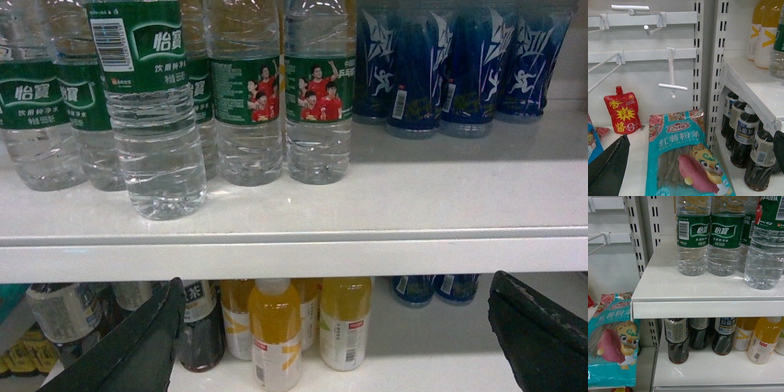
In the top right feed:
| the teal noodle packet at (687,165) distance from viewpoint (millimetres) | 424 |
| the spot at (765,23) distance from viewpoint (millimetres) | 427 |
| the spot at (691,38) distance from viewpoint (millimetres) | 541 |
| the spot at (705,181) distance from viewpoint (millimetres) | 392 |
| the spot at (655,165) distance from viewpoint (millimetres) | 459 |
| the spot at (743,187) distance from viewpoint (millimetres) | 477 |
